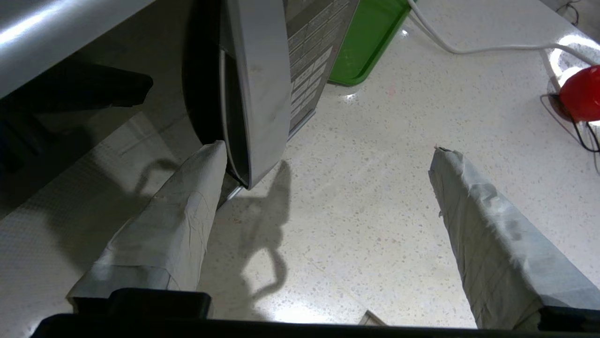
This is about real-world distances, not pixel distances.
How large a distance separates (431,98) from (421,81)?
3.0 centimetres

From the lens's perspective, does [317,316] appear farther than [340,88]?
No

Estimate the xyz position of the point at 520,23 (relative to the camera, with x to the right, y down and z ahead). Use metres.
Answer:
(0.369, -0.249, 0.500)

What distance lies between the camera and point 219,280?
31.2 centimetres

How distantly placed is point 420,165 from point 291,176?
0.172 m

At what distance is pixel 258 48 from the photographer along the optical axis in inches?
4.32

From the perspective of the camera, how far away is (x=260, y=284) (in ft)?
1.037

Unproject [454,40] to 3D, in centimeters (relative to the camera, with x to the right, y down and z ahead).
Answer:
(24.2, -20.5, 47.1)

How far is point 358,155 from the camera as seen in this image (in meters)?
0.385

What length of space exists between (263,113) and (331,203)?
0.765 ft

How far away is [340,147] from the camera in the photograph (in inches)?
15.19

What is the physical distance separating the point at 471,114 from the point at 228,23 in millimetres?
427

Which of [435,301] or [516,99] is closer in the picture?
[435,301]

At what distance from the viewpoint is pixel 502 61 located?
1.540 ft

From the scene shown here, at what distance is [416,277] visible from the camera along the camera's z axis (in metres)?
0.345

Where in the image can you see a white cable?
[461,51]

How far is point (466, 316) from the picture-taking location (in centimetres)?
33.8
